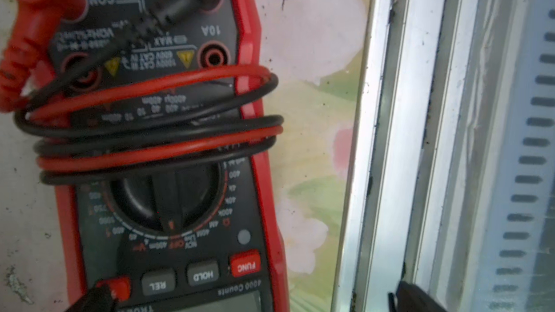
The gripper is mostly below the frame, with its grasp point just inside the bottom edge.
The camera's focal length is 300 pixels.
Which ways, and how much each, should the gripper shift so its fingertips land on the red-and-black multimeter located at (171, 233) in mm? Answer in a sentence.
Move 28 mm to the left, 13 mm up and 16 mm forward.
